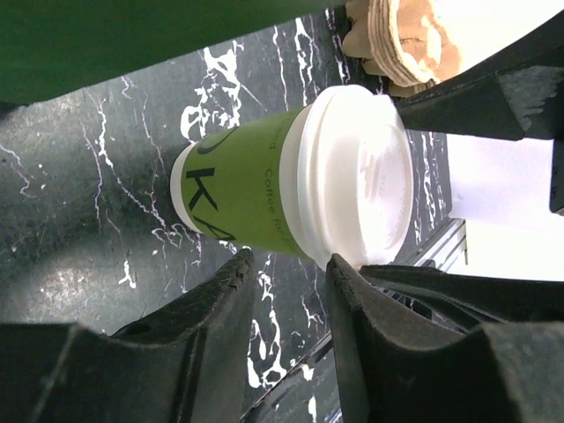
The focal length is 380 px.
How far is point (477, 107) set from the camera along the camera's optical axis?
0.17 metres

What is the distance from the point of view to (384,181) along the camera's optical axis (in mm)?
173

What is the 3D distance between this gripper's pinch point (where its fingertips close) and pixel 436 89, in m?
0.10

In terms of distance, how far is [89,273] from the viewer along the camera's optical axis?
0.19 metres

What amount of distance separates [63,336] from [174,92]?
0.706 ft

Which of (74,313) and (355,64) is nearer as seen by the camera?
(74,313)

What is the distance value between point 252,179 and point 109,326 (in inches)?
4.34

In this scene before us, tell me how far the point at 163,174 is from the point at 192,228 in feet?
0.12

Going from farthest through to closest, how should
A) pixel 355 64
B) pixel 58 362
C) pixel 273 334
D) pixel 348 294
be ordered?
pixel 355 64
pixel 273 334
pixel 348 294
pixel 58 362

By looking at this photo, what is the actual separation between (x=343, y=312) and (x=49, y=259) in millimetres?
146

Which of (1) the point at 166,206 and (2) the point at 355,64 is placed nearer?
(1) the point at 166,206

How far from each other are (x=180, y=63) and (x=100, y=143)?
0.237 ft

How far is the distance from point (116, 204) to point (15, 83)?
7.7cm

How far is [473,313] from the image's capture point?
0.14 meters

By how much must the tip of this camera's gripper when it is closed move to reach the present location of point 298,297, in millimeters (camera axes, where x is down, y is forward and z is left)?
(54, 173, -11)

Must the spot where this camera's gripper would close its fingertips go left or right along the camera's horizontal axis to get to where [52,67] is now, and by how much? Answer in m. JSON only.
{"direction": "left", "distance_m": 0.076}

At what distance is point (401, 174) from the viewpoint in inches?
7.48

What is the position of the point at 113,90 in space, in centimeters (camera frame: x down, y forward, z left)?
(-6.3, 19.9, 8.7)

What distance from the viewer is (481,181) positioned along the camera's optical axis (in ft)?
2.21

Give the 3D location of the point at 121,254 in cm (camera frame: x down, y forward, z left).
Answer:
(2.3, 20.3, 8.4)

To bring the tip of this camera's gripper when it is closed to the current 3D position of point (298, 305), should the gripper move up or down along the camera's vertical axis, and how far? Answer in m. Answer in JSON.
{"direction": "down", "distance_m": 0.060}

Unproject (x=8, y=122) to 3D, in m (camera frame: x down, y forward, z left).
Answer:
(-0.038, 0.164, 0.116)

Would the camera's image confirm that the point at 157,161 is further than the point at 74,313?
Yes

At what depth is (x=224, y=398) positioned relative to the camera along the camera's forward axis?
0.282ft

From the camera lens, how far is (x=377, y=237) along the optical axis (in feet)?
0.54

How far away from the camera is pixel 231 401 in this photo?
0.312ft

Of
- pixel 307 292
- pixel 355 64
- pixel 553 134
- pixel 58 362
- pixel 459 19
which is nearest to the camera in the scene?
pixel 58 362
